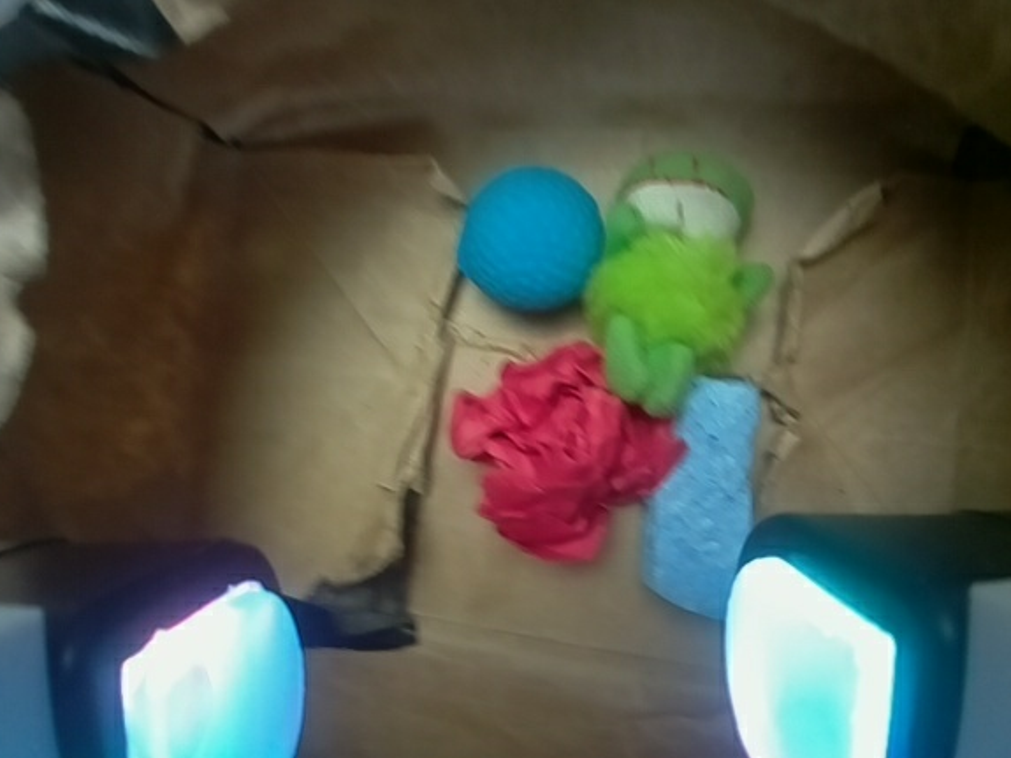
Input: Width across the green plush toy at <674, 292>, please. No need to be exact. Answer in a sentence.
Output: It measures about 4 cm.
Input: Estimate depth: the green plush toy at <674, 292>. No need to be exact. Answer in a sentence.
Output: It's about 14 cm away.
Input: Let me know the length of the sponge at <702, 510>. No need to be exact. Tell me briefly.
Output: 6 cm.
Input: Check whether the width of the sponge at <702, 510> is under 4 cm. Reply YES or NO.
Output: YES.
